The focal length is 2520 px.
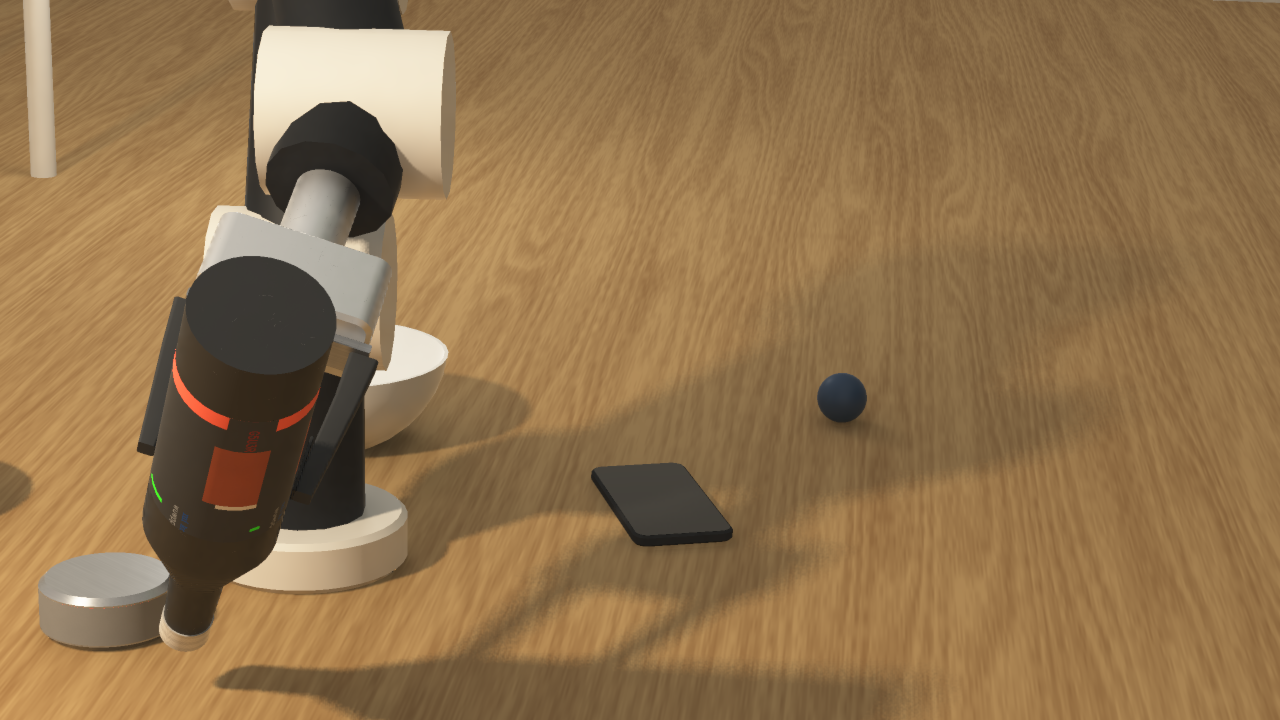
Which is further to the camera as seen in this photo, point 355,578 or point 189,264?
point 189,264

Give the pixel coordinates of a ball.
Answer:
(842, 397)

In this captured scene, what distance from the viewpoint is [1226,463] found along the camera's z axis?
1.953 m

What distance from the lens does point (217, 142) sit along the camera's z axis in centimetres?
296.8

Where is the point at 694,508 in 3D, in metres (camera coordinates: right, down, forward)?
(0.039, 0.106, 1.802)

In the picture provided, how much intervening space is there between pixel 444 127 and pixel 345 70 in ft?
0.230

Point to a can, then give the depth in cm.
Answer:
[103,601], 154.5 cm

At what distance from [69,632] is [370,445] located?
405mm

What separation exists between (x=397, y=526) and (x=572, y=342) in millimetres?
559

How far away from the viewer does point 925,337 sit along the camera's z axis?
7.426ft

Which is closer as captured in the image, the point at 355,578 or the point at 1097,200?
the point at 355,578

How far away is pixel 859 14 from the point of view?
4000 millimetres

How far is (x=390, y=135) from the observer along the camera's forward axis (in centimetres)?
152.9

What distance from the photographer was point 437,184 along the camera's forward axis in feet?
5.092

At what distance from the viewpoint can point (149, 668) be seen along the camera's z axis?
1533 mm

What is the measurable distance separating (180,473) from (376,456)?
1.957ft

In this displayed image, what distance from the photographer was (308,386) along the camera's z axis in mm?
1273

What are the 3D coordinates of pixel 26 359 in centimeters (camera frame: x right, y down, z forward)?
(-51.8, 0.0, 212.9)
